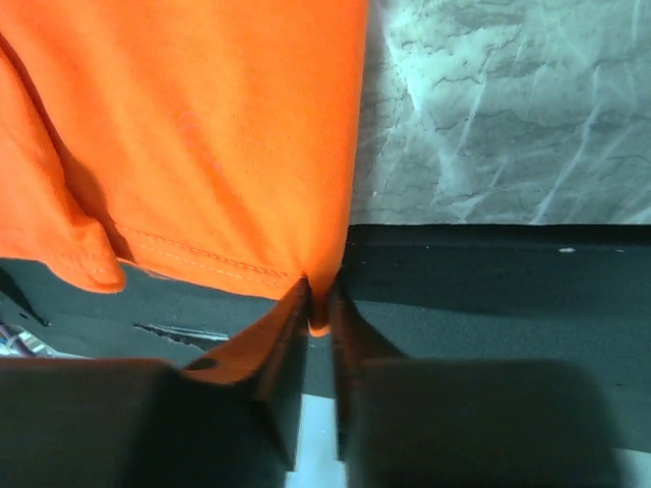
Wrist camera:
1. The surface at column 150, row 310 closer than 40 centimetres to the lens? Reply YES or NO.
YES
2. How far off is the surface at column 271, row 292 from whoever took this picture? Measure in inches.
6.1 inches
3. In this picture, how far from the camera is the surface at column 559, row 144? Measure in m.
0.088 metres
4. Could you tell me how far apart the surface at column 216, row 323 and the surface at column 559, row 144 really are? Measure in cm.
16.3 centimetres
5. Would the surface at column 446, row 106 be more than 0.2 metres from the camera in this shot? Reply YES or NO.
NO
